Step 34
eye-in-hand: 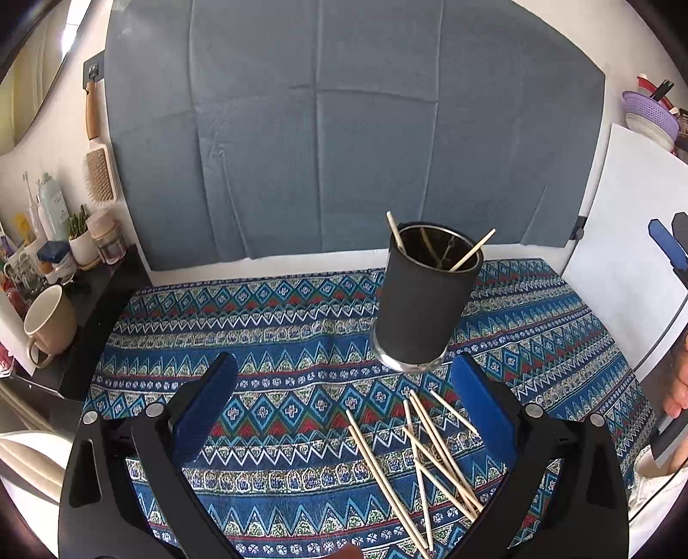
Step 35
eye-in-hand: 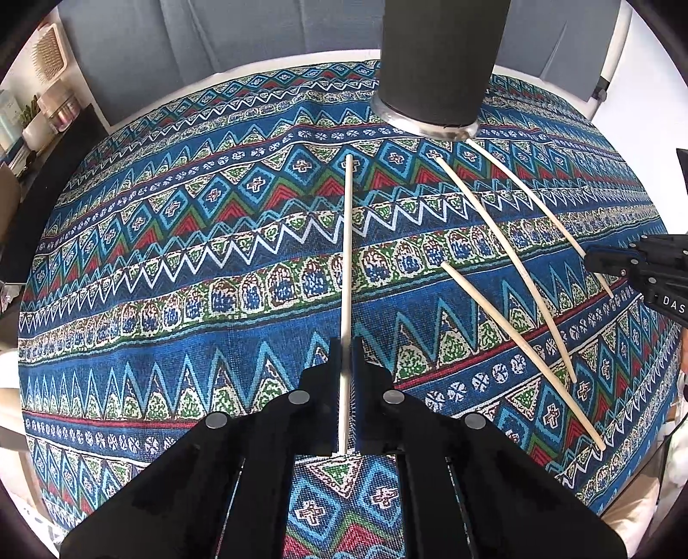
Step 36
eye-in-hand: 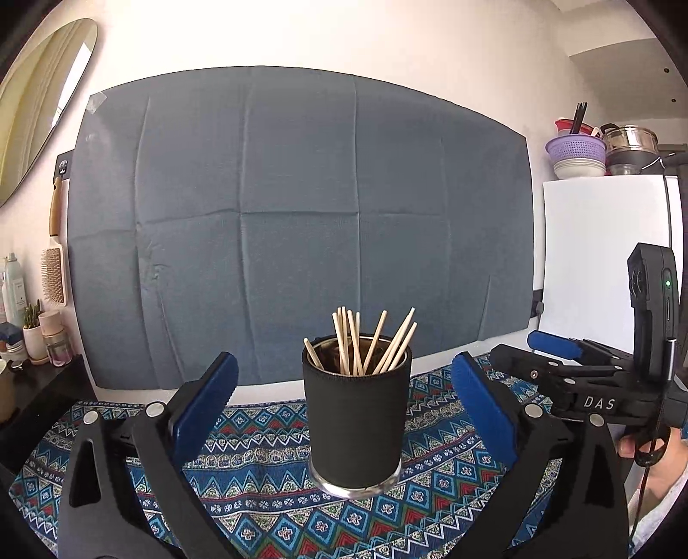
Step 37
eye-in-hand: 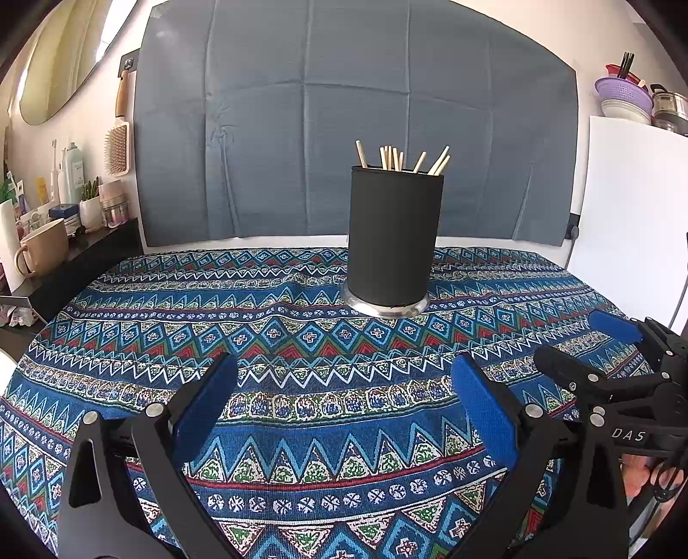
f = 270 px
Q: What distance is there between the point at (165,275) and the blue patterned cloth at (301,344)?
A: 0.286m
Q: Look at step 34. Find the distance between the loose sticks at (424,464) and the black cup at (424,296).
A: 0.192m
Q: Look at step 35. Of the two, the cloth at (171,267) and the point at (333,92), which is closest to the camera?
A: the cloth at (171,267)
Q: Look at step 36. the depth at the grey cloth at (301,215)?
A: 0.437m
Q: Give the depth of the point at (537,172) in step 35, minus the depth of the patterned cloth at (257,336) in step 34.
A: -0.175m
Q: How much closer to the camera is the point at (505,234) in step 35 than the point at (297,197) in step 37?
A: 0.338m
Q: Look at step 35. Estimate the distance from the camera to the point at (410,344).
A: 0.132m
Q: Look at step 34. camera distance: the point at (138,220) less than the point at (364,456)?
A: no
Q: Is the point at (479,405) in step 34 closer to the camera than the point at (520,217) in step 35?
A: yes
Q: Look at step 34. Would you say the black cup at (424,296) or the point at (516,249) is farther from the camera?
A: the point at (516,249)
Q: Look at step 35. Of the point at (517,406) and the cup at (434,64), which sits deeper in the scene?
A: the cup at (434,64)
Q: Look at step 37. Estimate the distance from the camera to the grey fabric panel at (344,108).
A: 0.426m
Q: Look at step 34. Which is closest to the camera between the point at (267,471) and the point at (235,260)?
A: the point at (267,471)
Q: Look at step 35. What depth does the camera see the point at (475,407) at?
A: 0.116m
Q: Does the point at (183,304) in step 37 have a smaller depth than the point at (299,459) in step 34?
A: no
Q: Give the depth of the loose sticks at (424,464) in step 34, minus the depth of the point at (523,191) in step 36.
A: -0.388m
